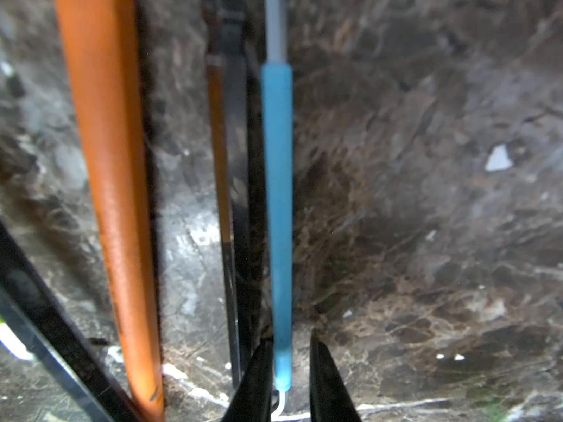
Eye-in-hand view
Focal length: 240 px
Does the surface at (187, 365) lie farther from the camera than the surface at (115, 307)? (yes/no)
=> yes
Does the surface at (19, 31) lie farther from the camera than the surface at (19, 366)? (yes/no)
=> no
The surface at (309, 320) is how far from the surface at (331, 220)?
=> approximately 40 mm
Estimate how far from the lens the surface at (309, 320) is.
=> approximately 87 mm
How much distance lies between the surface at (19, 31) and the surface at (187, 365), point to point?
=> approximately 111 mm
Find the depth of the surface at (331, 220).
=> approximately 68 mm
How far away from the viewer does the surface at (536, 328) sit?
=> approximately 84 mm
